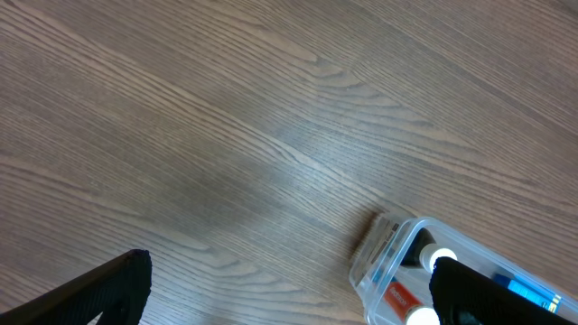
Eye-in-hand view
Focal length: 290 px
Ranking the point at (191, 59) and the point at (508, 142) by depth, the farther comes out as the point at (508, 142).
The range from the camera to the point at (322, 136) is 388mm.
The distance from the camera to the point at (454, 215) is 415mm.
